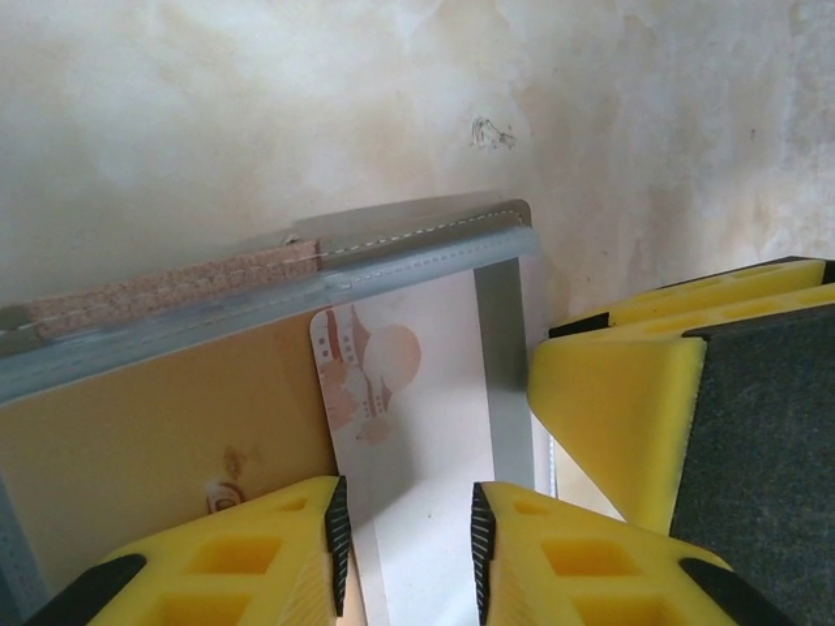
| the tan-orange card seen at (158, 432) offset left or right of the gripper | 4 centimetres left. |
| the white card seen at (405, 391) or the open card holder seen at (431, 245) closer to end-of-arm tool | The white card. |
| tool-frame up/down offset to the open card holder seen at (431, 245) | 4 centimetres up. |
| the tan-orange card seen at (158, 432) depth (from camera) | 7 centimetres. |
